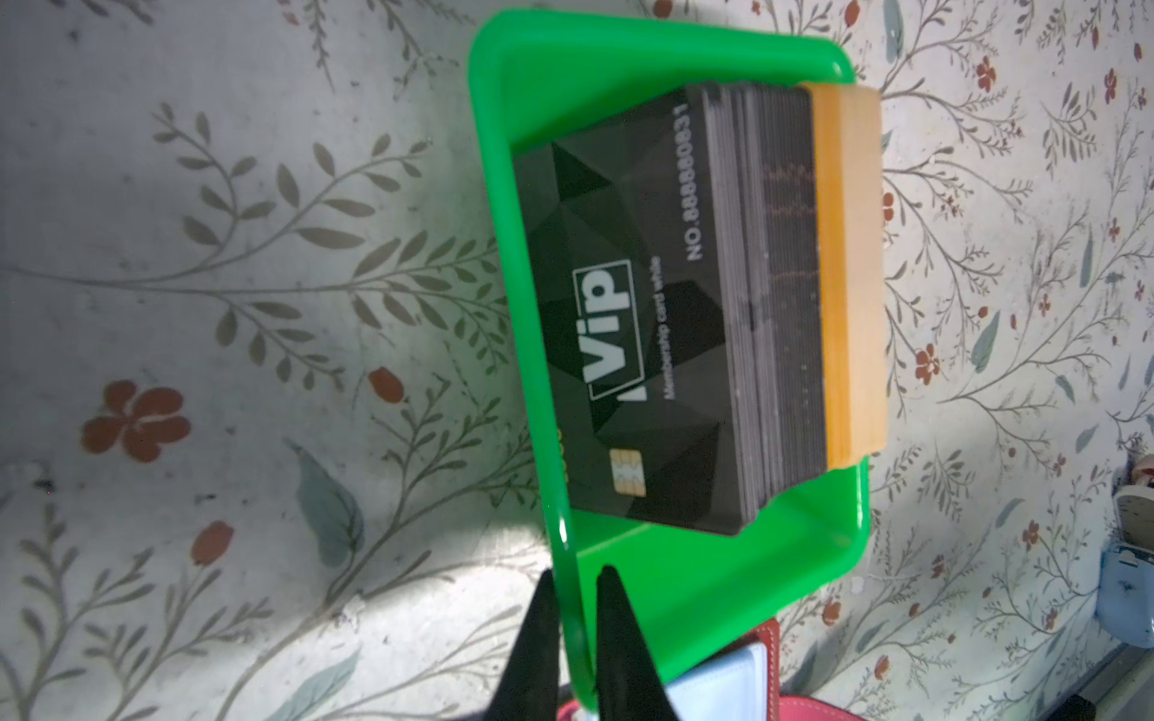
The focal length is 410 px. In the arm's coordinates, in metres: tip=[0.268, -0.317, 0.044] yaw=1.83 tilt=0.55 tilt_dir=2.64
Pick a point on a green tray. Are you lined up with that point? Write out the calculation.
Green tray: pixel (707, 592)
Spot straight below the gripper: (534, 534)
Error right in the picture ≈ 0.040 m
Error up in the picture ≈ -0.010 m
Picture right, in the arm's axes = (cos(yaw), sin(yaw)) = (cos(1.83), sin(1.83)) = (-0.256, 0.967)
Picture up, in the arm's axes = (-sin(yaw), cos(yaw)) = (-0.967, -0.256)
Move = error right · picture right + error up · picture up = 0.040 · (-0.256, 0.967) + (-0.010) · (-0.967, -0.256) = (-0.001, 0.041) m
Target = tip + move = (0.268, -0.317) + (-0.001, 0.041) = (0.267, -0.276) m
Distance to move = √((-0.001)² + 0.041²) = 0.041 m
Lined up (within 0.02 m)? 0.041 ≥ 0.02, so no
